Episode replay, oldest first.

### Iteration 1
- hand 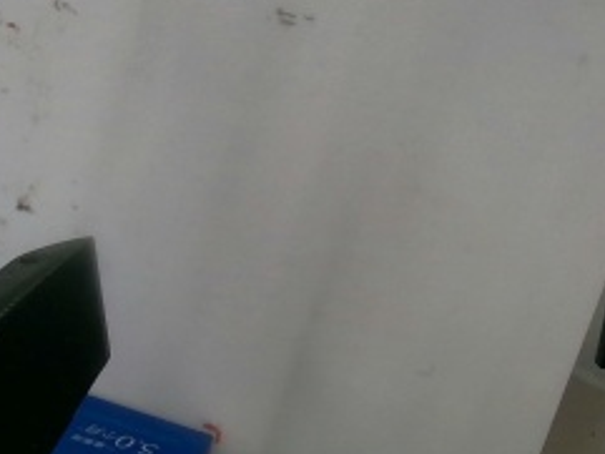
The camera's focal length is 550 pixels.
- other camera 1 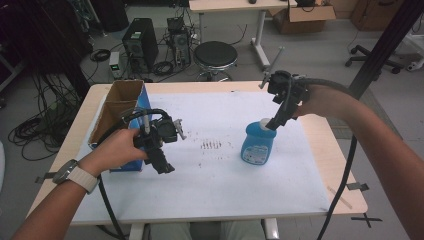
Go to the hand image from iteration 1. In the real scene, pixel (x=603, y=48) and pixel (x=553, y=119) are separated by 3.4 cm, point to point.
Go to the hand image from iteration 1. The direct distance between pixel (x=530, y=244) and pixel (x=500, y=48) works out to 8.3 cm.

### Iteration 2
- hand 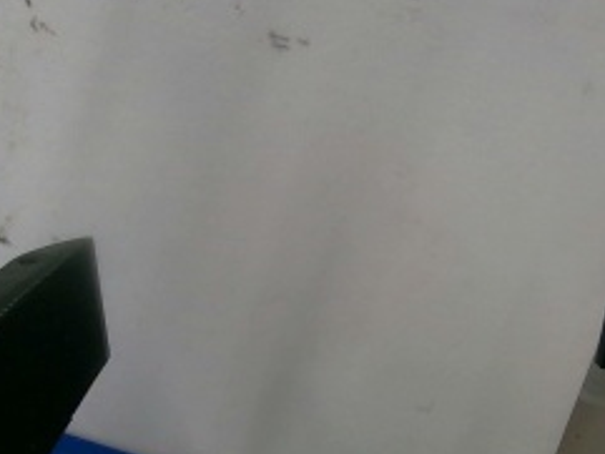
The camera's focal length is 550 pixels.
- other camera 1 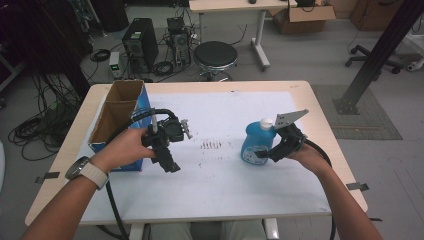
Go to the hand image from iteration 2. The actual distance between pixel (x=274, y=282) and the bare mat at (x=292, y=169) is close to 4.8 cm.
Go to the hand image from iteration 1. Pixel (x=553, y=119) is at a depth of 22.9 cm.
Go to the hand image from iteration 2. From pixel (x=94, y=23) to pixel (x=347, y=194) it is 12.4 cm.
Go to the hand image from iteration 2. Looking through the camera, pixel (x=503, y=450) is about 23.5 cm away.
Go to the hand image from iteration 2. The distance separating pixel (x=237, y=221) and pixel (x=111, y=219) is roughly 5.3 cm.
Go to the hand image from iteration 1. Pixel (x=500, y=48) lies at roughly 22.7 cm from the camera.
